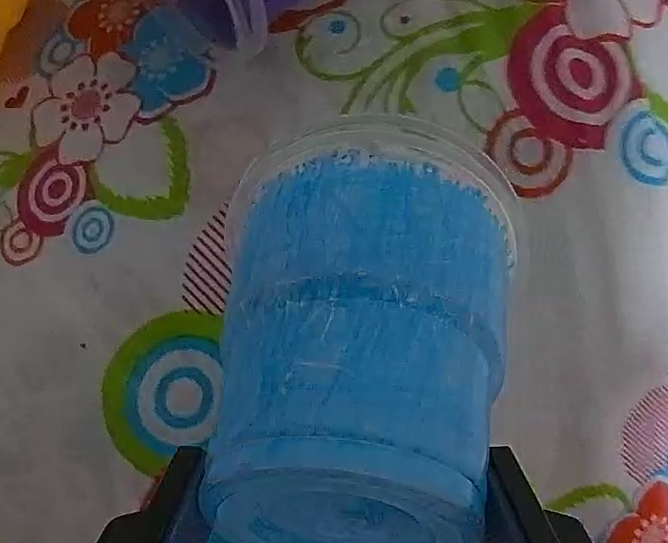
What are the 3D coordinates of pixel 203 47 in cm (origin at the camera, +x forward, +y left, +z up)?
(19.8, 4.6, 7.9)

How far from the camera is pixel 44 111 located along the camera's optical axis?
0.196m

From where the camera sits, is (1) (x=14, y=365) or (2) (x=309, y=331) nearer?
(2) (x=309, y=331)

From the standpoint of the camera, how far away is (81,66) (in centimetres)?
19.8

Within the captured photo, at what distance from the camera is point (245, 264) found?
124 millimetres

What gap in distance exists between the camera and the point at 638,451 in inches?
7.14

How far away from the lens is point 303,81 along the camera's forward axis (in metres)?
0.196

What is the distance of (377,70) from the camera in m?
0.196

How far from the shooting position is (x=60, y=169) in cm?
19.4

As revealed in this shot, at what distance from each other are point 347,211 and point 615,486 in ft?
0.461

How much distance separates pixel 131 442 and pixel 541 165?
6.44 inches

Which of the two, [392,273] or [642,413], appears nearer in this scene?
[392,273]

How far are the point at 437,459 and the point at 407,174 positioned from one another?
5.8 cm

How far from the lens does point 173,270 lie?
0.624ft

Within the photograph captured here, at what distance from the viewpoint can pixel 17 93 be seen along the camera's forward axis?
0.198 metres

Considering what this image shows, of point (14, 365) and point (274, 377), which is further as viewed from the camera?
point (14, 365)

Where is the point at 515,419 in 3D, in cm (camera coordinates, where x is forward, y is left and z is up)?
(18.4, -5.8, -4.7)

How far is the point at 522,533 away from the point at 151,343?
13.7cm

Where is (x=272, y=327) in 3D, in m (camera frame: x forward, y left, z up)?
(0.107, 0.011, -0.010)

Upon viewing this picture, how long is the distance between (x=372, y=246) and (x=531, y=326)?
0.314 ft

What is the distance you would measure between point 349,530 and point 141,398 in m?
0.105
